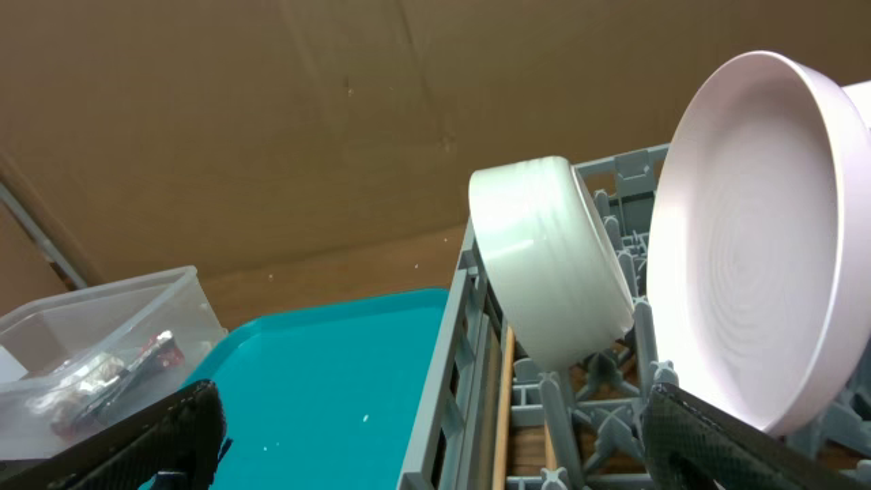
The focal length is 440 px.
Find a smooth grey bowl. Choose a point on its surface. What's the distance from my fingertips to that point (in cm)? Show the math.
Where the fingertips would meet: pixel (430, 405), depth ≈ 9.5 cm
Smooth grey bowl: pixel (551, 259), depth ≈ 18.9 cm
Ahead = object depth - fingertip depth = 18.9 - 9.5 = 9.4 cm
Right of the fingertips ≈ 5.2 cm
Down from the fingertips ≈ -2.8 cm
Distance = √(ahead² + right² + down²) = √(9.4² + 5.2² + (-2.8)²) = 11.1 cm
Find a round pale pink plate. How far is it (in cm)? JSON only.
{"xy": [762, 232], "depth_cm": 21.6}
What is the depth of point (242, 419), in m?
0.403
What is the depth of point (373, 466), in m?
0.311
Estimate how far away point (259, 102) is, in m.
0.616
